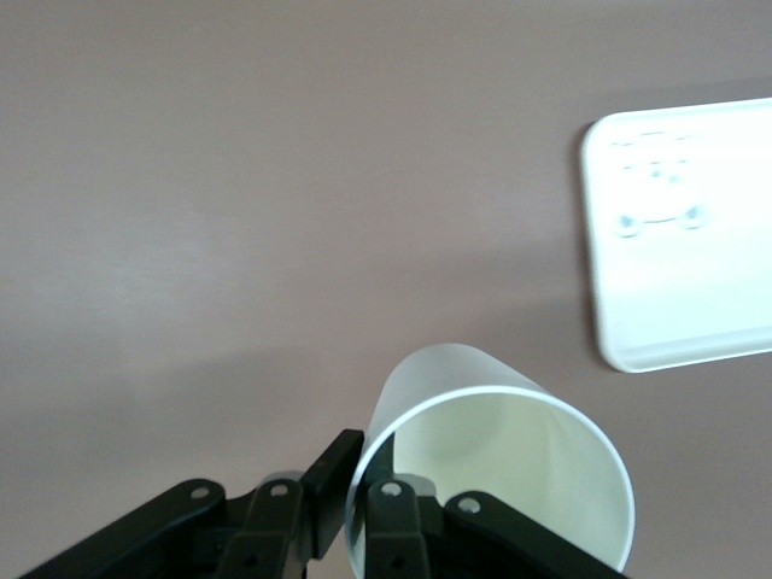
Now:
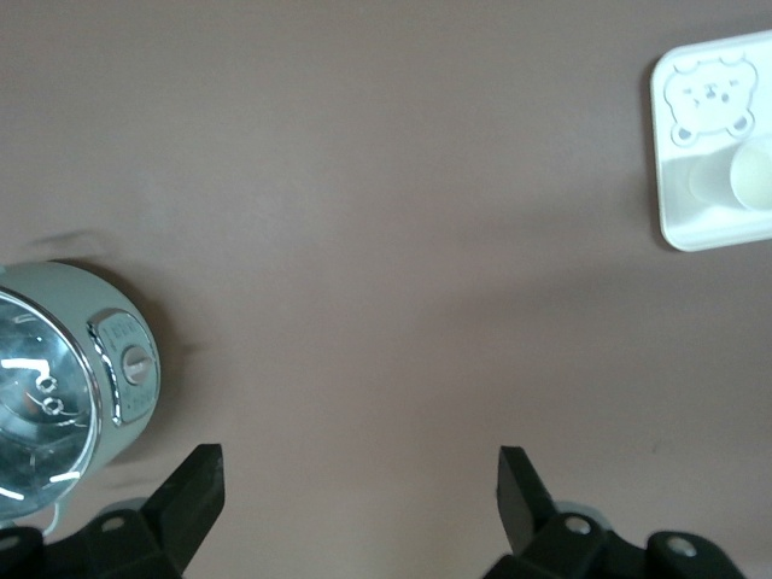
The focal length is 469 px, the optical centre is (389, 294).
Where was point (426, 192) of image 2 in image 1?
[281, 283]
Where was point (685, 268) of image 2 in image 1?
[630, 393]
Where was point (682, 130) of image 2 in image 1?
[623, 217]
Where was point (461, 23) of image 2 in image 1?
[334, 57]
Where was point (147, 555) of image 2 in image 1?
on the gripper
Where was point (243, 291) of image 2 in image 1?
out of view
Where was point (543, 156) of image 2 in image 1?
[445, 240]
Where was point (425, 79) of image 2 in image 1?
[282, 127]
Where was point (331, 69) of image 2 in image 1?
[145, 104]
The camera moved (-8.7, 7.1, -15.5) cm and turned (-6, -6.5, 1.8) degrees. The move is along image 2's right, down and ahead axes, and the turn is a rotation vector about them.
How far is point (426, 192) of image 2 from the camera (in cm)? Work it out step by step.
Match in image 1: (281, 283)
Lens distortion: small
Without the rotation = (281, 283) rotated by (6, 6.5, -1.8) degrees = (334, 237)
Parallax in x = 334 − 426 = -92 px
Pixels from centre = 334 − 389 = -55 px
Depth = (focal length × move right − pixels from centre × move ahead) / parallax = (469 × (-8.7) − (-55) × (-15.5)) / (-92) = (-4080.3 − 852.5) / (-92) = -4932.8 / (-92) = 53.6 cm
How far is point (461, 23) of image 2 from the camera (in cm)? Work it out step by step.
Match in image 1: (334, 57)
Lens distortion: small
Without the rotation = (334, 57) rotated by (6, 6.5, -1.8) degrees = (377, -5)
Parallax in x = 377 − 461 = -84 px
Pixels from centre = 377 − 389 = -12 px
Depth = (focal length × move right − pixels from centre × move ahead) / parallax = (469 × (-8.7) − (-12) × (-15.5)) / (-84) = (-4080.3 − 186) / (-84) = -4266.3 / (-84) = 50.8 cm
